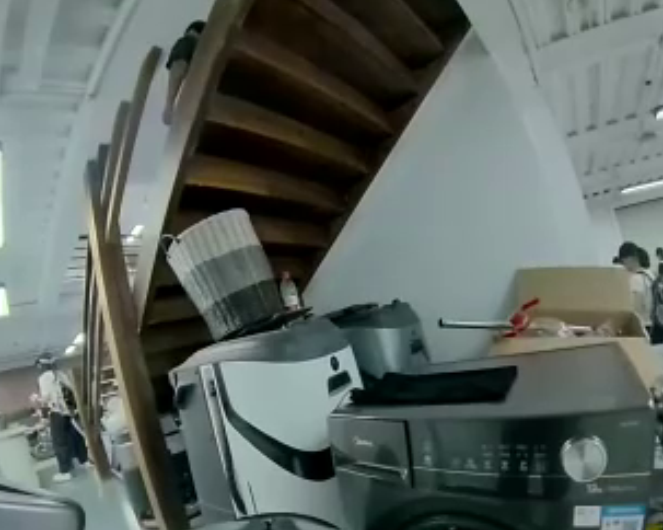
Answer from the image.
The surface at column 443, row 231 lies at a distance from the surface at column 309, row 242 of about eighty-three centimetres.
Measured from the camera, the surface at column 458, row 198 is one hundred ninety-five centimetres away.
The depth of the surface at column 206, row 487 is one hundred three centimetres.
Judging by eye, the surface at column 324, row 369 is one hundred four centimetres from the camera.
